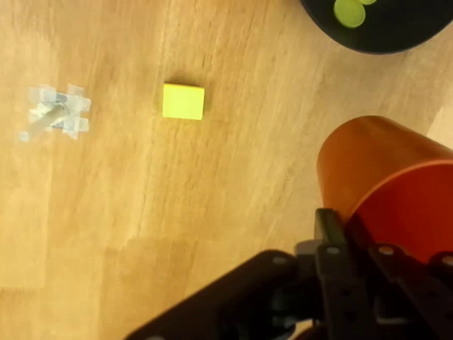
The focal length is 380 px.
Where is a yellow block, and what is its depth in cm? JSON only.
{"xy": [182, 97], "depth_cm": 32.9}
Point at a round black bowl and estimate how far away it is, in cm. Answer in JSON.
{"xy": [402, 24], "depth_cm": 33.4}
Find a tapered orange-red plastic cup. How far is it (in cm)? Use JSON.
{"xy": [429, 201], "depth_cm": 20.6}
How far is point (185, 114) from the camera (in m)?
0.336
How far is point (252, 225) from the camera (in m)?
0.445
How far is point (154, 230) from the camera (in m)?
0.416
